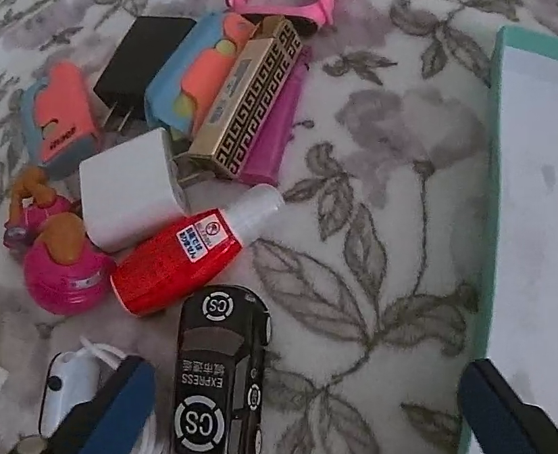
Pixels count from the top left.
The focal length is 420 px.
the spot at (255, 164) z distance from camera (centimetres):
18
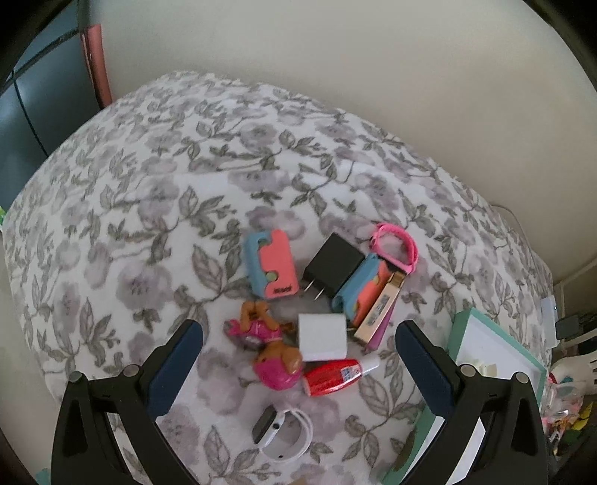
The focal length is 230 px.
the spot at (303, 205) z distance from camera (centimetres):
28
